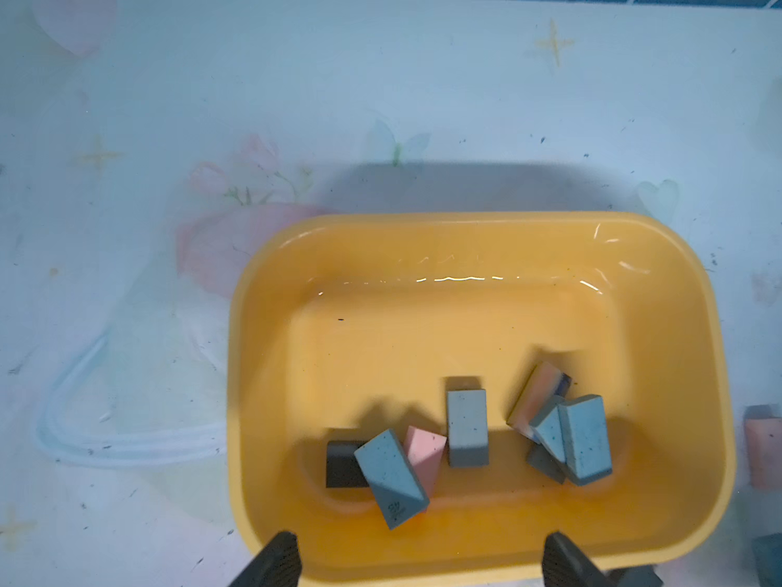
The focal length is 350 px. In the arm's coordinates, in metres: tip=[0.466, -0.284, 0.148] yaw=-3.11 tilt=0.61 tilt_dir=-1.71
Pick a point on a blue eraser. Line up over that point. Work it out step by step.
Blue eraser: at (383, 462)
Going straight down, the gripper lands at: (403, 451)
Offset right in the image ≈ -0.011 m
Offset up in the image ≈ -0.006 m
Image right, in the arm's axes = (cos(yaw), sin(yaw)) = (cos(-3.11), sin(-3.11)) = (-1.000, -0.032)
Image up, in the arm's axes = (-sin(yaw), cos(yaw)) = (0.032, -1.000)
Move = offset right × image right + offset up × image up = -0.011 × (-1.000, -0.032) + (-0.006) × (0.032, -1.000) = (0.011, 0.006) m
Target = tip + move = (0.466, -0.284) + (0.011, 0.006) = (0.477, -0.278) m
Length of the move = √(0.011² + 0.006²) = 0.013 m
Lined up before the move (within 0.02 m)? 0.013 < 0.02, so yes
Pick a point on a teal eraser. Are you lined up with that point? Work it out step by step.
Teal eraser: at (466, 401)
Going straight down, the gripper lands at: (403, 451)
Offset right in the image ≈ 0.040 m
Offset up in the image ≈ 0.024 m
Image right, in the arm's axes = (cos(yaw), sin(yaw)) = (cos(-3.11), sin(-3.11)) = (-1.000, -0.032)
Image up, in the arm's axes = (-sin(yaw), cos(yaw)) = (0.032, -1.000)
Move = offset right × image right + offset up × image up = 0.040 × (-1.000, -0.032) + 0.024 × (0.032, -1.000) = (-0.039, -0.025) m
Target = tip + move = (0.466, -0.284) + (-0.039, -0.025) = (0.427, -0.309) m
Length of the move = √((-0.039)² + (-0.025)²) = 0.046 m
Lined up (within 0.02 m)? 0.046 ≥ 0.02, so no
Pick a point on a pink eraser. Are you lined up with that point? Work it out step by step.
Pink eraser: at (769, 440)
Going straight down, the gripper lands at: (403, 451)
Offset right in the image ≈ 0.250 m
Offset up in the image ≈ -0.003 m
Image right, in the arm's axes = (cos(yaw), sin(yaw)) = (cos(-3.11), sin(-3.11)) = (-1.000, -0.032)
Image up, in the arm's axes = (-sin(yaw), cos(yaw)) = (0.032, -1.000)
Move = offset right × image right + offset up × image up = 0.250 × (-1.000, -0.032) + (-0.003) × (0.032, -1.000) = (-0.250, -0.005) m
Target = tip + move = (0.466, -0.284) + (-0.250, -0.005) = (0.216, -0.289) m
Length of the move = √((-0.250)² + (-0.005)²) = 0.250 m
Lined up (within 0.02 m)? 0.250 ≥ 0.02, so no
